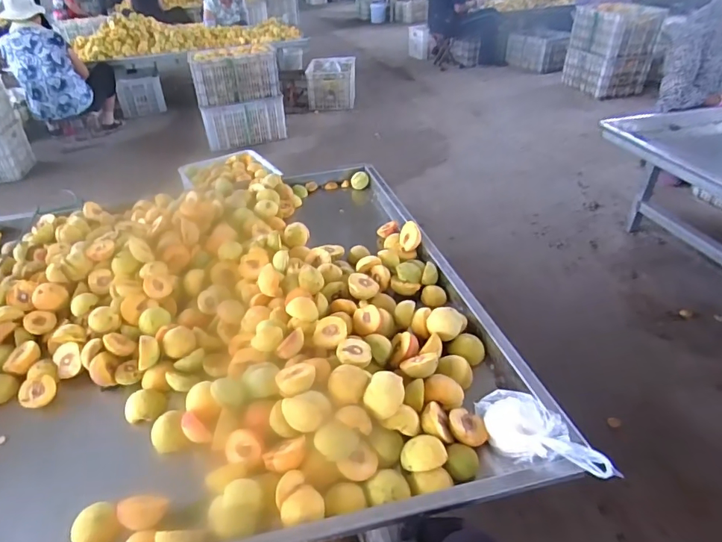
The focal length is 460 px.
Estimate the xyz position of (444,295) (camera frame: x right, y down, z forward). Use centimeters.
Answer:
(17.5, 5.2, 100.5)

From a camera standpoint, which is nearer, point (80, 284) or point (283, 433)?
point (283, 433)

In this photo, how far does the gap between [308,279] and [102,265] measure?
49.1cm

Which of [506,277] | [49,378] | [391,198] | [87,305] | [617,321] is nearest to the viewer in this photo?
[49,378]

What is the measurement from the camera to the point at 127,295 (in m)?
0.928

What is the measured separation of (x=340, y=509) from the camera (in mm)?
639

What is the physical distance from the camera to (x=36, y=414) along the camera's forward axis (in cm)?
75.8

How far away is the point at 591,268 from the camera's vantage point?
6.361 ft

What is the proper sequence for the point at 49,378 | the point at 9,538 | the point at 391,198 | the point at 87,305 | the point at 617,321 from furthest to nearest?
the point at 617,321
the point at 391,198
the point at 87,305
the point at 49,378
the point at 9,538

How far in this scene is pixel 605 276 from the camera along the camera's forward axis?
1891mm

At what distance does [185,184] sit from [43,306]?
48.03 inches

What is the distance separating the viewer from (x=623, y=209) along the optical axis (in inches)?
96.16

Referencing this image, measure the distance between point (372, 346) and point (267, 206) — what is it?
1.982 feet

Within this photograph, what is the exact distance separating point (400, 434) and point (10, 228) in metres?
1.337

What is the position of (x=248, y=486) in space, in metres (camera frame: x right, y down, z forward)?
(-0.152, 0.288, 0.603)

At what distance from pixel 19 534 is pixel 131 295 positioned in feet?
1.486

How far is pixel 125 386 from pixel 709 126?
2.545 m

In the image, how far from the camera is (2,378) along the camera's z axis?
0.823m

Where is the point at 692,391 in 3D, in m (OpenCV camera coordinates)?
(1.021, 0.374, 1.526)

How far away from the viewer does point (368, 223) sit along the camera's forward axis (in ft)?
4.563

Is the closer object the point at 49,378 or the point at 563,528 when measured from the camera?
the point at 49,378

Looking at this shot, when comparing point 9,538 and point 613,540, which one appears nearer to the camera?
point 9,538

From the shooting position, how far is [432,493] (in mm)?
627
